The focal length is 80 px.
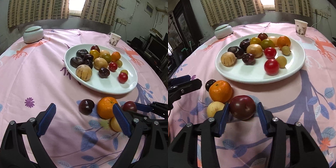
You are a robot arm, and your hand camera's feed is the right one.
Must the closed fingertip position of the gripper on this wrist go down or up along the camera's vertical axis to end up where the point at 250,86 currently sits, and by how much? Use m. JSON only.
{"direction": "up", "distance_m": 0.033}

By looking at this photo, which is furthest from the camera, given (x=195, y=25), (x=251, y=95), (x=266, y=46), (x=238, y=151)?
(x=195, y=25)

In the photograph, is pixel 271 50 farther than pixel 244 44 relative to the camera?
No

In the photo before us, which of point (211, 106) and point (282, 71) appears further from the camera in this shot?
point (282, 71)

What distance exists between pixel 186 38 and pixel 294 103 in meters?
2.065

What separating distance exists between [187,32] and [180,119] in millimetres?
1818

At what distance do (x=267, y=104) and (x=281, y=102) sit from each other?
1.05 inches

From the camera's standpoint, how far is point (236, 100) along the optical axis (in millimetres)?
113

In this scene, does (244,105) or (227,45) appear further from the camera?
(227,45)

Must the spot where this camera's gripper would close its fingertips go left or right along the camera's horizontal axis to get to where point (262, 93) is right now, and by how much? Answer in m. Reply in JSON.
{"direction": "right", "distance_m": 0.032}

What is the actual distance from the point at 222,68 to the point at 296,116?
20.1 cm

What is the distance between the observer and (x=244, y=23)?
0.937 metres

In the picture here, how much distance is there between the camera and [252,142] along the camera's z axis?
99 millimetres

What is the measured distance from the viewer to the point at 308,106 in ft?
0.376

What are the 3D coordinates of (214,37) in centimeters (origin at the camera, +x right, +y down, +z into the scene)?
(-30.6, -40.3, 53.9)

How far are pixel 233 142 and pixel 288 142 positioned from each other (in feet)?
0.285

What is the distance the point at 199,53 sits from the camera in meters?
0.381

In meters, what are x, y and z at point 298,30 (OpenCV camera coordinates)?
(0.241, -0.265, 0.283)

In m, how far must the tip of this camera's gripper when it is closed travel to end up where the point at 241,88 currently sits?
0.049

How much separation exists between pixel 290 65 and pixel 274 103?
3.97 inches

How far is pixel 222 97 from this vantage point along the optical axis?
0.132 metres

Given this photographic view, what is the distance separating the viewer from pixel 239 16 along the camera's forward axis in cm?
76.9

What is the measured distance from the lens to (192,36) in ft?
3.375

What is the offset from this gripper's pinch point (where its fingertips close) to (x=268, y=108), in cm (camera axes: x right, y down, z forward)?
(4.1, 0.5, 0.4)

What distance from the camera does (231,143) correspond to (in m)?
0.099

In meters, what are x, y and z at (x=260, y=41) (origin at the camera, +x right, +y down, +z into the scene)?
(0.029, -0.137, 0.231)

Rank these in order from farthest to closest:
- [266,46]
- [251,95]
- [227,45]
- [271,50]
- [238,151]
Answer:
1. [227,45]
2. [266,46]
3. [271,50]
4. [251,95]
5. [238,151]
